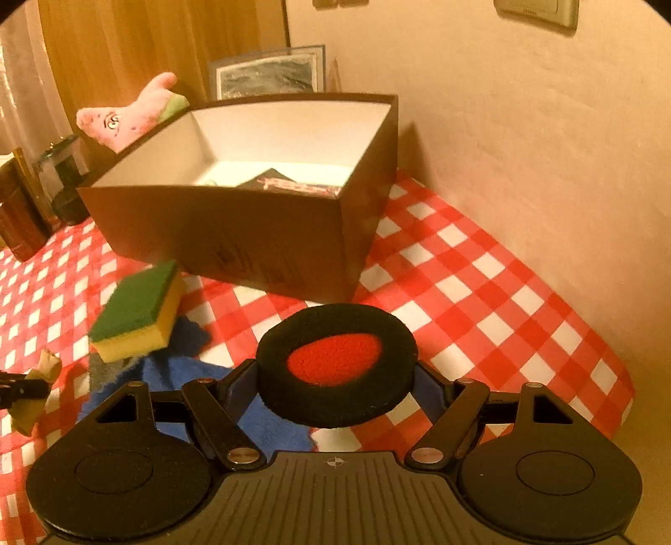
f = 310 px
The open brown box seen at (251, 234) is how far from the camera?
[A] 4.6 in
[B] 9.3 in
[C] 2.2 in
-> B
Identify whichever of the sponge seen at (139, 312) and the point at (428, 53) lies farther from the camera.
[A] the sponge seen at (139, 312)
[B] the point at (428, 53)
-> B
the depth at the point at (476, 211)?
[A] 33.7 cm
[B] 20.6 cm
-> A
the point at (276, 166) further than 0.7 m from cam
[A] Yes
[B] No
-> B
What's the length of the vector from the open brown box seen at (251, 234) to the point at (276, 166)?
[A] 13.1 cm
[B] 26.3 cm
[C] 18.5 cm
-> B
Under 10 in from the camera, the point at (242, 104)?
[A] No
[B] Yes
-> A
